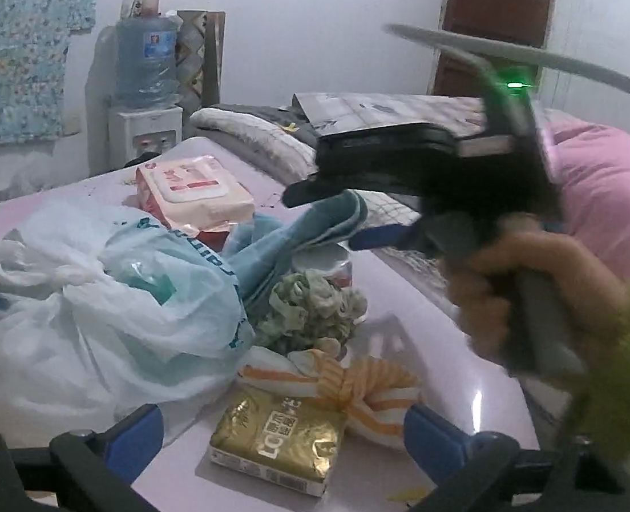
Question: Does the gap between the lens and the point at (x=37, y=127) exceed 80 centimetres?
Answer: yep

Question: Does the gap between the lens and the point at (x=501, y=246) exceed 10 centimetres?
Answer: yep

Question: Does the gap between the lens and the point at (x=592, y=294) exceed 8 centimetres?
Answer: yep

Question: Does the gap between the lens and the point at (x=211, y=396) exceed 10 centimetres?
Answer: yep

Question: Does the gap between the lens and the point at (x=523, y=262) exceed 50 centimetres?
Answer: nope

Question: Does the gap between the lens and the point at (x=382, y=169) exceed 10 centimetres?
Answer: yep

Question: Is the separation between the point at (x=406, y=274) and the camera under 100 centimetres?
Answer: yep

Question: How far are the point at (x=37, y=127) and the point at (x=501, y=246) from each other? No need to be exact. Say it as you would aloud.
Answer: one hundred eighty-six centimetres

